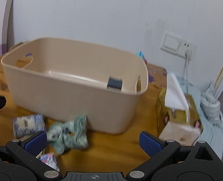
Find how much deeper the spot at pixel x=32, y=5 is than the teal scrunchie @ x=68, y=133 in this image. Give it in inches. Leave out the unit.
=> 12
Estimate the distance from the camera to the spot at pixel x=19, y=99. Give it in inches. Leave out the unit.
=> 10
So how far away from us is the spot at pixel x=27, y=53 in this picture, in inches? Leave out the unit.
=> 13
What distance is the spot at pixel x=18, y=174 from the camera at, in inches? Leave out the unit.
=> 2
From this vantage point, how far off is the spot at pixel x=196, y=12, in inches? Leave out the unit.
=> 20
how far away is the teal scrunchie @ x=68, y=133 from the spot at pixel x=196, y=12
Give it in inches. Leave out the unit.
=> 28
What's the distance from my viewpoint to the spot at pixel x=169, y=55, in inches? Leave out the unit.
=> 25
